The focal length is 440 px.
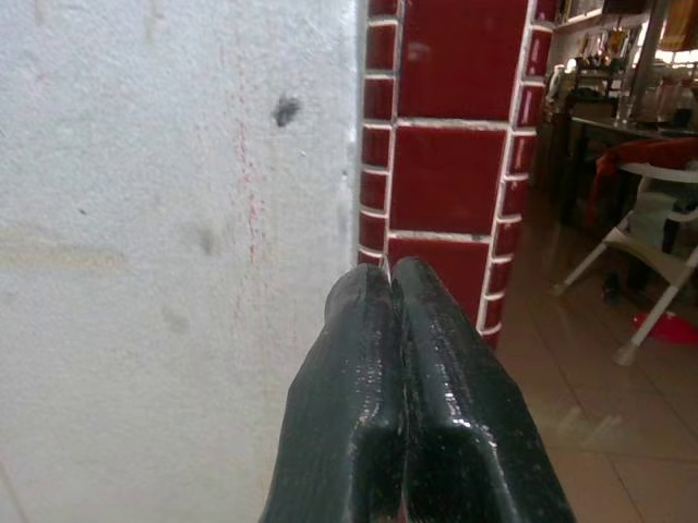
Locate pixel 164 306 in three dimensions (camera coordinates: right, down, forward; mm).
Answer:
(-128, 35, 301)

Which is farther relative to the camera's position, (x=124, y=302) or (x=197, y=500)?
(x=197, y=500)

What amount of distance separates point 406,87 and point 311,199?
8.7 centimetres

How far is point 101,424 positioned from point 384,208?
312 mm

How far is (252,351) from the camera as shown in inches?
12.00

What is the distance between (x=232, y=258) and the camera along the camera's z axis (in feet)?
0.910

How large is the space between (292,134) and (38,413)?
0.333 m

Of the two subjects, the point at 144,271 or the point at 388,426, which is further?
the point at 144,271

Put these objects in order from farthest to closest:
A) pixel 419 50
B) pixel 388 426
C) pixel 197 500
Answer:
1. pixel 197 500
2. pixel 419 50
3. pixel 388 426

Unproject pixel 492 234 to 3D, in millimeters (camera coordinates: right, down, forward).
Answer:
(69, -11, 213)

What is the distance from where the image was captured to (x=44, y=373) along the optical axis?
348 millimetres

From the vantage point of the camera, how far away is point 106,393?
34.6 cm

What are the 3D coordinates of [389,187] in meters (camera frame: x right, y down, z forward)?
(0.019, -0.033, 0.213)

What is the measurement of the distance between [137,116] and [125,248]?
88mm

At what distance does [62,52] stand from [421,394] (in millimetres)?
280

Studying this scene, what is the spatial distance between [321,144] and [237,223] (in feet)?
0.238

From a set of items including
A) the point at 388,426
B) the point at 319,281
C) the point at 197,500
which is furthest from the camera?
the point at 197,500

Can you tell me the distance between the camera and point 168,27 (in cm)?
22.7

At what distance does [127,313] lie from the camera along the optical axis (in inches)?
12.14

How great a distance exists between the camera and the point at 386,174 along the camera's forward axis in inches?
8.29

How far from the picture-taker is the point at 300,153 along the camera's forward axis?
0.799ft

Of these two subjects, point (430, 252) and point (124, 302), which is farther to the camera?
point (124, 302)

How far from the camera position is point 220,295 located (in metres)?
0.290
